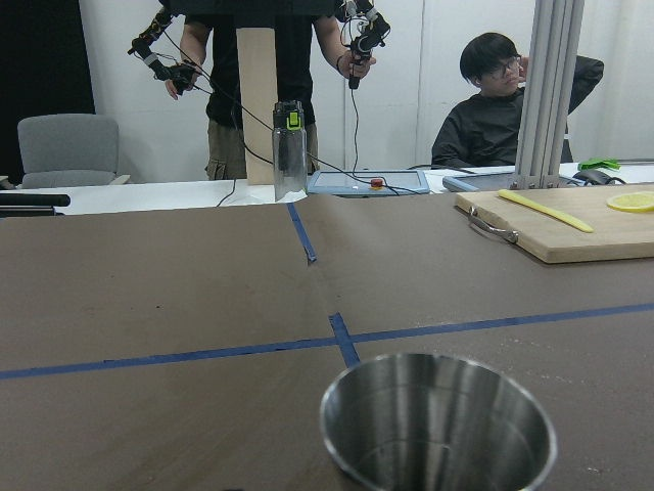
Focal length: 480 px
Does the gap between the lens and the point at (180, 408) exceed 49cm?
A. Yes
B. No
B
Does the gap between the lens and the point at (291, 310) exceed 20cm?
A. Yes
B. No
A
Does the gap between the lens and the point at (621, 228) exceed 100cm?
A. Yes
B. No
B
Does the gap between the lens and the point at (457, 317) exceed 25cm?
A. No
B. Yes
B
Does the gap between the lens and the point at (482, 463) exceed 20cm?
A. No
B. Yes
A
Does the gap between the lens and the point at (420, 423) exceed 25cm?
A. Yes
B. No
B
